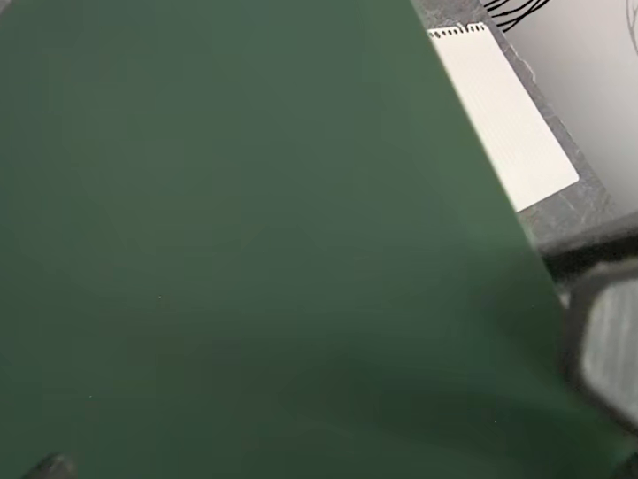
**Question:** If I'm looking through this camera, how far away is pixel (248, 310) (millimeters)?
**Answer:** That's 129 millimeters.

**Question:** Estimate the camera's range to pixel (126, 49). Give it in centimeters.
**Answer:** 13.8 centimeters from the camera.

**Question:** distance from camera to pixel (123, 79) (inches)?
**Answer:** I'd estimate 5.5 inches.

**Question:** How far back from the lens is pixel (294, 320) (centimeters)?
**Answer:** Depth: 12.3 centimeters.

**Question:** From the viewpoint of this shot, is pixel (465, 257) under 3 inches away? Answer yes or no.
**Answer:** No.

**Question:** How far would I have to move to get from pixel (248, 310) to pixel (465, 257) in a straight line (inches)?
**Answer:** Roughly 1.9 inches.

